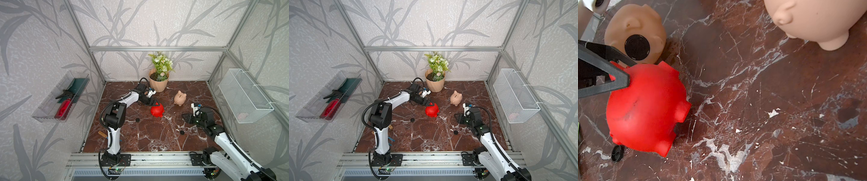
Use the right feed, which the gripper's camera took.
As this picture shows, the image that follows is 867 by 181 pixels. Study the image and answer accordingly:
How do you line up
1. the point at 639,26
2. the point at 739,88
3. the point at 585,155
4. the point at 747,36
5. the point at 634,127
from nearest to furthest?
1. the point at 634,127
2. the point at 739,88
3. the point at 747,36
4. the point at 639,26
5. the point at 585,155

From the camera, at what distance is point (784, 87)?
248 mm

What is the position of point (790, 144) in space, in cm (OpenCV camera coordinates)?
(7.4, 5.7, 21.8)

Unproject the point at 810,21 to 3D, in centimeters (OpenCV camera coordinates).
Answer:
(7.9, -5.6, 19.1)

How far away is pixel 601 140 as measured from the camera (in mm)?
458

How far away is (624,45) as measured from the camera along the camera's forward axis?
365mm

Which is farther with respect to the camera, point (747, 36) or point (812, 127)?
point (747, 36)

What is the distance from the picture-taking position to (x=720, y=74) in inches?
12.40

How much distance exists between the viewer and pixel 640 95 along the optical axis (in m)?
0.239

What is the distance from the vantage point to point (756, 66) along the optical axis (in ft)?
0.928

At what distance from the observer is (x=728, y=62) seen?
0.314 m

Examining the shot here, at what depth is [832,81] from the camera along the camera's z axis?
0.720ft

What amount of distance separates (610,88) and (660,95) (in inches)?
2.28

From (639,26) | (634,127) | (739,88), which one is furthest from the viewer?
(639,26)

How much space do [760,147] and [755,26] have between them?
0.554ft

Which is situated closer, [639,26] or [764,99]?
[764,99]

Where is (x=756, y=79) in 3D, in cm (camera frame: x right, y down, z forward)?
(4.5, -1.2, 27.5)

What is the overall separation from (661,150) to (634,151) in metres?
0.147

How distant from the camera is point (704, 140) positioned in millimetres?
286

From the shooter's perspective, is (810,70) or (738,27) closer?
(810,70)

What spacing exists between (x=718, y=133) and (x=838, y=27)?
6.95 inches

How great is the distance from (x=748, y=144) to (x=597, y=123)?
441 mm

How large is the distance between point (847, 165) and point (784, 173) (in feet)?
0.194
